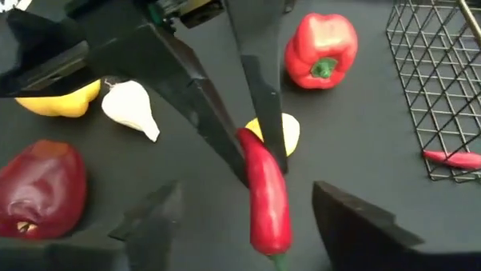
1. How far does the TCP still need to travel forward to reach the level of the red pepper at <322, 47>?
193 mm
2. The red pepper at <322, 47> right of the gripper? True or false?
true
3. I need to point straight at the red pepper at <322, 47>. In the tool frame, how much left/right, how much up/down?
right by 88 mm and up by 56 mm
